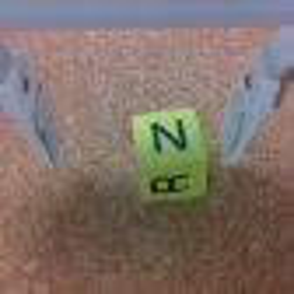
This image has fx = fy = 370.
* **true width of the yellow block:** 3.2 cm
* **the yellow block depth estimate:** 17.0 cm
